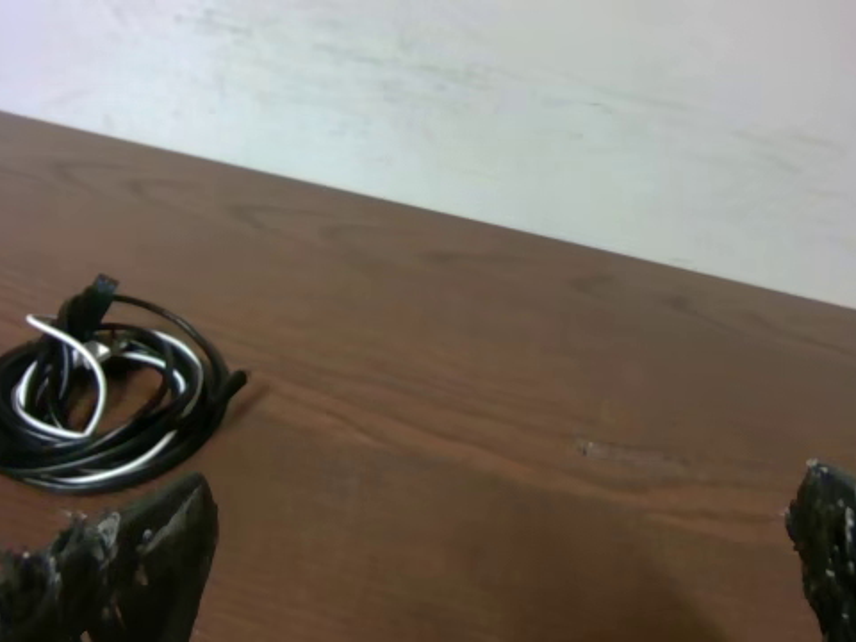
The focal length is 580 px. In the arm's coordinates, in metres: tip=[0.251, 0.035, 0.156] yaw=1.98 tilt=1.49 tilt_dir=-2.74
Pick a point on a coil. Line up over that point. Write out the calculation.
Coil: pixel (77, 402)
Going straight down, the gripper lands: below the picture
Offset right in the picture ≈ -0.210 m
Offset up in the picture ≈ 0.186 m
Picture right, in the arm's axes = (cos(yaw), sin(yaw)) = (cos(1.98), sin(1.98)) = (-0.398, 0.917)
Picture up, in the arm's axes = (-sin(yaw), cos(yaw)) = (-0.917, -0.398)
Move = offset right * picture right + offset up * picture up = -0.210 * (-0.398, 0.917) + 0.186 * (-0.917, -0.398) = (-0.087, -0.267) m
New position = tip + move = (0.251, 0.035) + (-0.087, -0.267) = (0.164, -0.232) m
Length of the move = sqrt((-0.087)^2 + (-0.267)^2) = 0.281 m
Lined up before moving (within 0.02 m)? 0.281 >= 0.02, so no
